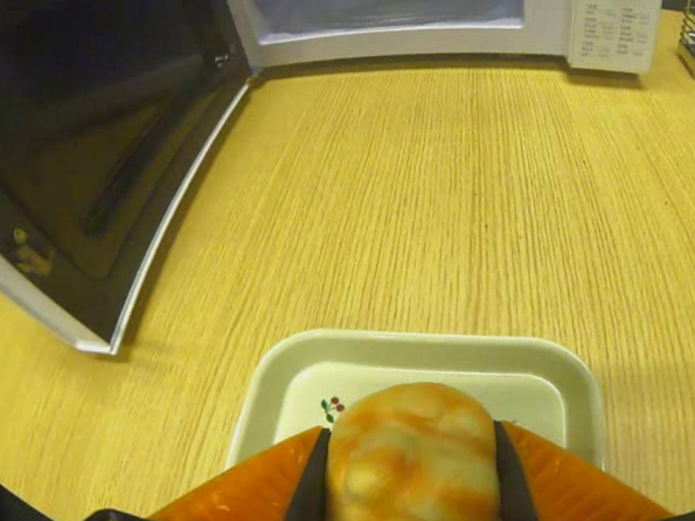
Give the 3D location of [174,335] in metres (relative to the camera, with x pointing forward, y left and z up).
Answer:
(0.253, 0.105, -0.051)

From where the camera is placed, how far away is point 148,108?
26.7cm

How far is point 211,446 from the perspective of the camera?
202 mm

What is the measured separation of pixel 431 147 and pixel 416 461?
0.845 ft

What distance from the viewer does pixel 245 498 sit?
3.82 inches

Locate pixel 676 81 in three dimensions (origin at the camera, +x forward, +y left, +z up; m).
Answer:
(0.309, -0.306, 0.201)

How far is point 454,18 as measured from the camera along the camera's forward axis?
35.9 cm

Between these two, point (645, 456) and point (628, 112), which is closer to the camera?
point (645, 456)

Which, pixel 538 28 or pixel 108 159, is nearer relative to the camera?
pixel 108 159

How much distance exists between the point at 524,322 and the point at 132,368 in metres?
0.227

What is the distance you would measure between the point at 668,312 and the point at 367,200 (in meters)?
0.197

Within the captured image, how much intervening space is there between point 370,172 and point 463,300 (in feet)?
0.431

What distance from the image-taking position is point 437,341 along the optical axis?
182mm

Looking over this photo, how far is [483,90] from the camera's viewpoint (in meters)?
0.343

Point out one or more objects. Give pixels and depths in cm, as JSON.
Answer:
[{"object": "cream tray", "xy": [292, 384], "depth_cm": 20.3}, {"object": "wooden table", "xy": [620, 227], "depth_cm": 22.5}, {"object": "round golden bun", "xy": [411, 472], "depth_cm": 10.5}, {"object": "worktop", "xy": [564, 214], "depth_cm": 24.2}, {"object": "pale rectangular tray", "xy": [415, 365], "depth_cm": 19.5}]

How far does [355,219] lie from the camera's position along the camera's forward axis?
27.8 cm

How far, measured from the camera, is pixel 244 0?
0.348 m
